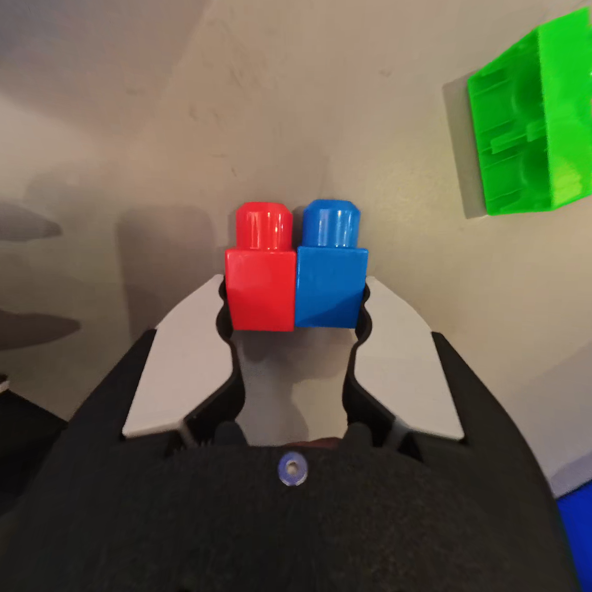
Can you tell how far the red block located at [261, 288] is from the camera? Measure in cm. 11.2 cm
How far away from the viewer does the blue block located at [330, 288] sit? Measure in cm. 11.3 cm
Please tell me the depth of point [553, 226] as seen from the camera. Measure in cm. 13.5 cm
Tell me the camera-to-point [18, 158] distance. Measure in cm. 12.5 cm
